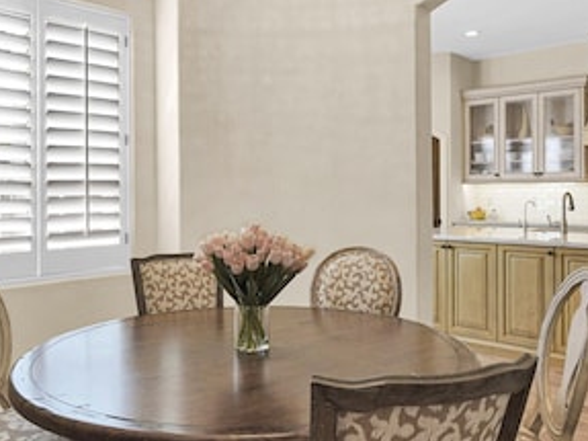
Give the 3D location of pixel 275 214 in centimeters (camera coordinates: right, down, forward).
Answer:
(-12, -4, 408)

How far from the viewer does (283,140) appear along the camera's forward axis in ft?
13.4

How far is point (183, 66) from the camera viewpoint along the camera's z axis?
12.5 feet

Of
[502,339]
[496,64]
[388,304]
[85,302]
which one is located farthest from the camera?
[496,64]

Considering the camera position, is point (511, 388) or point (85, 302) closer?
point (511, 388)

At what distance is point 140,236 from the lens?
391cm

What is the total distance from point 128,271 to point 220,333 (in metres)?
1.68

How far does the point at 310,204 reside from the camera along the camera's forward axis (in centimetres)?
408

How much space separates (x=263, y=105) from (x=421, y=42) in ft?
3.41

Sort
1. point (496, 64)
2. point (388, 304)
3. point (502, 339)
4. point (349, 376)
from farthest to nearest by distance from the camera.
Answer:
point (496, 64)
point (502, 339)
point (388, 304)
point (349, 376)

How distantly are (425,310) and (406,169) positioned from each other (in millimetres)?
861

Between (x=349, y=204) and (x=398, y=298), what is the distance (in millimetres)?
1084

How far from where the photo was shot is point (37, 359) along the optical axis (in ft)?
6.29

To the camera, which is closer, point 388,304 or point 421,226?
point 388,304

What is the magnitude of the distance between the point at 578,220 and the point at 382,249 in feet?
10.6

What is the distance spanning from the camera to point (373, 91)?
12.8ft

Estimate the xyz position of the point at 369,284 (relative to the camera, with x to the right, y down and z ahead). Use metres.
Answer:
(0.36, 0.30, 3.11)

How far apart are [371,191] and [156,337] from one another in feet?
6.72

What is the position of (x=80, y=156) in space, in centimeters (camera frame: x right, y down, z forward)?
(-121, -36, 356)

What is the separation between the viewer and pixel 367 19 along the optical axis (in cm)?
391

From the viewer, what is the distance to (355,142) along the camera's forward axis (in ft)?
13.0

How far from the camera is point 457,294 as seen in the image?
5.52 meters
